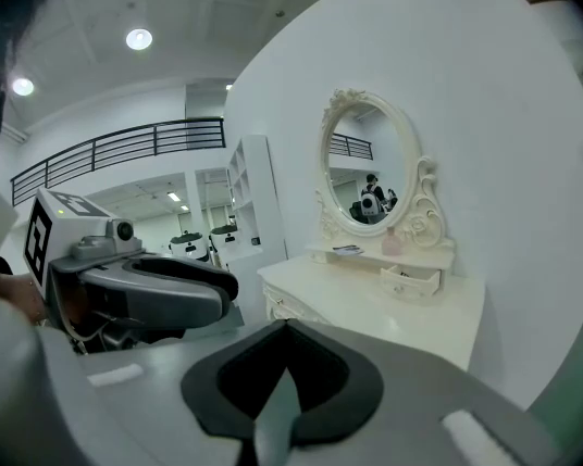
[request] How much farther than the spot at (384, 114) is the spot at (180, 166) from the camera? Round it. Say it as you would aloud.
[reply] two hundred forty-six centimetres
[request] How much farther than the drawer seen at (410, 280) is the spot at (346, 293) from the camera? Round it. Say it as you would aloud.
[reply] fifteen centimetres
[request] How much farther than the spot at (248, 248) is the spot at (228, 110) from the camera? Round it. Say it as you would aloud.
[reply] ninety-nine centimetres
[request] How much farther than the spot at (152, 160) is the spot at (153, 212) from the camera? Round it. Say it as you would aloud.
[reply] one hundred forty-nine centimetres
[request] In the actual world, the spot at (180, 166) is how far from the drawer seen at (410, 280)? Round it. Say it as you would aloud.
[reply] four hundred five centimetres
